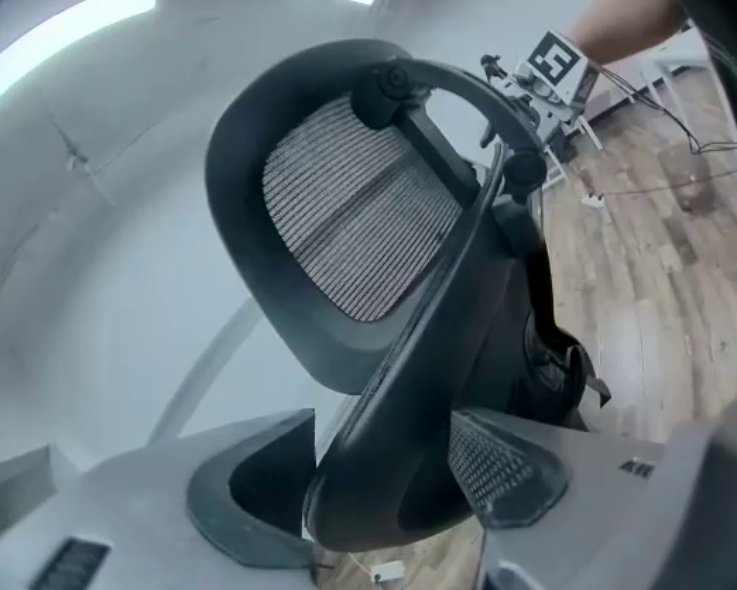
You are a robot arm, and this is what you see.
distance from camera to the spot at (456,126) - 2.5 meters
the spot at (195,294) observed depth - 1.3 meters
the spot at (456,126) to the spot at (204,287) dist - 3.5 meters
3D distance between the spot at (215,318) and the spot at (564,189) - 3.1 meters
